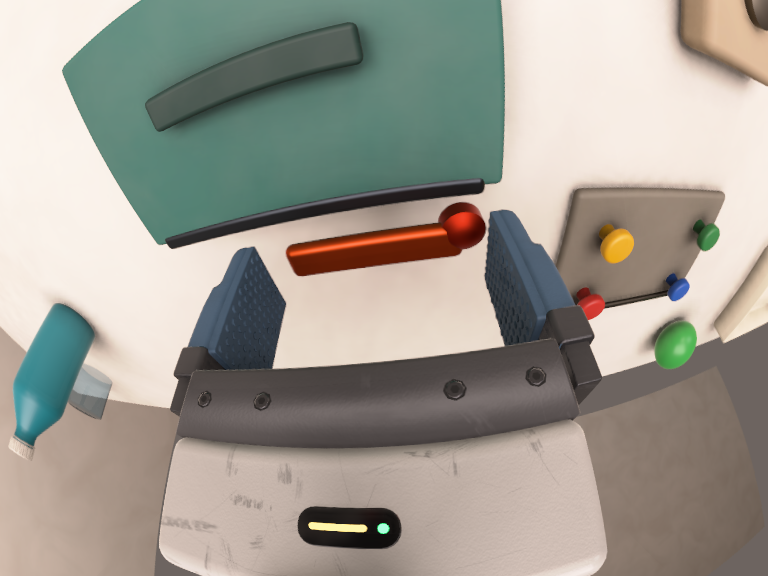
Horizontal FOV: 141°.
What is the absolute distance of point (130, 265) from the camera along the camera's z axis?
0.254 m

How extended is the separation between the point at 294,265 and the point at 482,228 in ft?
0.278

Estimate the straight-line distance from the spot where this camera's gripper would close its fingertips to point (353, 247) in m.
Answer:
0.011

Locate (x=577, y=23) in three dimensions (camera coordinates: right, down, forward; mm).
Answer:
(119, -162, 116)

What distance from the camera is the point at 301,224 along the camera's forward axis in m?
0.232

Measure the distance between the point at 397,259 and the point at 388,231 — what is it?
14mm

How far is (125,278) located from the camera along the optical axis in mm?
267

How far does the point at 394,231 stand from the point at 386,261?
0.015m

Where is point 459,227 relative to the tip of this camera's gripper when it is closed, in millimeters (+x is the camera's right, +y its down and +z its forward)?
(35, -14, -7)

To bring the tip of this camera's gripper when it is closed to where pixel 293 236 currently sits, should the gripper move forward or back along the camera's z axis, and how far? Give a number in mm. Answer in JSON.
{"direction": "forward", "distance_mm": 109}

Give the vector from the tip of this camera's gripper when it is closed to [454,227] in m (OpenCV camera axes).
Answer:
(0.033, -0.014, -0.007)

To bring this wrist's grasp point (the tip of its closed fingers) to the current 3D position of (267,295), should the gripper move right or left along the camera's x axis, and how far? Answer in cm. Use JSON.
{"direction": "left", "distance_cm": 4.7}

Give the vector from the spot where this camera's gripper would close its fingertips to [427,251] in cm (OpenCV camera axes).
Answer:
(2.3, -0.5, 0.3)

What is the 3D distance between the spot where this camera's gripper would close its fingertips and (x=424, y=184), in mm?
51

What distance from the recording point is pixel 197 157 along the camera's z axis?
130 mm

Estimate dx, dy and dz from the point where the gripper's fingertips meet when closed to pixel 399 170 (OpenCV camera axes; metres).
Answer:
(0.011, -0.046, 0.014)

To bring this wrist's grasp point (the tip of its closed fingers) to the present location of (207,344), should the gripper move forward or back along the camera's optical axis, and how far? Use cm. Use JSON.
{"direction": "back", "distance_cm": 4.3}

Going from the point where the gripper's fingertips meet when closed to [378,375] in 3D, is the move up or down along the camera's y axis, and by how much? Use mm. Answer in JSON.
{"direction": "down", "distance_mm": 30}

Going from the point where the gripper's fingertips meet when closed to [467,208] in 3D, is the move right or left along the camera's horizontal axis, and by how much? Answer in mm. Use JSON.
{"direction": "right", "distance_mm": 38}

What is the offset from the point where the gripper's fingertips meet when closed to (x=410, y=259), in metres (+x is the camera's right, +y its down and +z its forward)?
(0.016, -0.002, 0.007)
